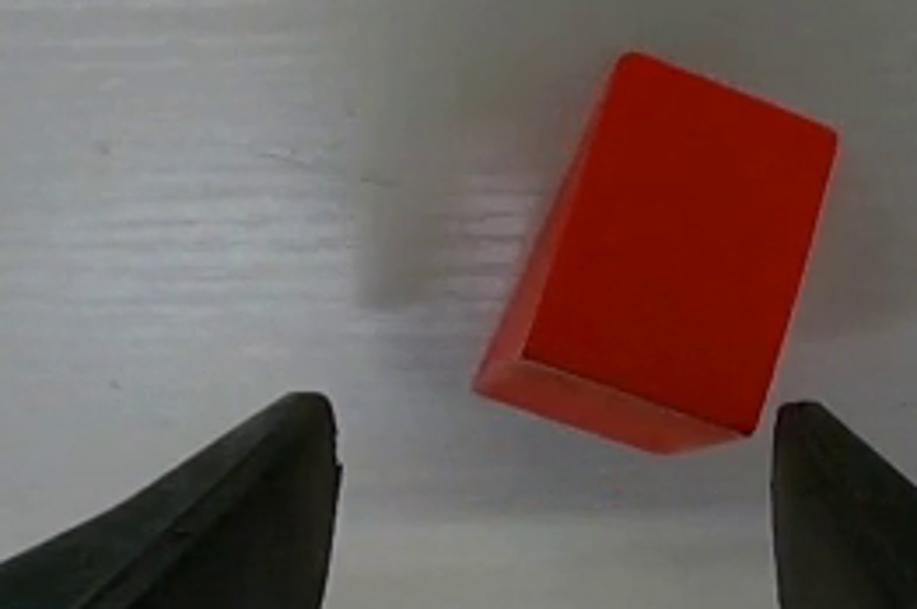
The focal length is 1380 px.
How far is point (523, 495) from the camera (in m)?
0.175
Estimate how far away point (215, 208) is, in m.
0.156
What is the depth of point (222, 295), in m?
0.162
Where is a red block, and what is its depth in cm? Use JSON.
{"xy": [645, 330], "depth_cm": 13.7}
